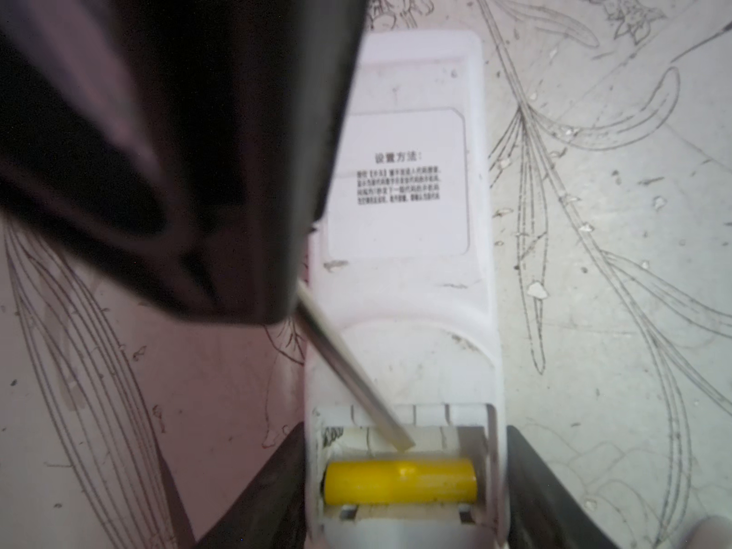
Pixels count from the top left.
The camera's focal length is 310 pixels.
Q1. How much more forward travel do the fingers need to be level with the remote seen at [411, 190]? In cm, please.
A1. ~2.8 cm

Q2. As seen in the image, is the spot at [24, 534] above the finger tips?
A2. no

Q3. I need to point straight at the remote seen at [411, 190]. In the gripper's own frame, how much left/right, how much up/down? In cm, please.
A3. 0.3 cm right and 6.6 cm up

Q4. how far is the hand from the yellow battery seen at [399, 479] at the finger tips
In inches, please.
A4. ~0.4 in

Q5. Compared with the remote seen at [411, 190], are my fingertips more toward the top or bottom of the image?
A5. bottom

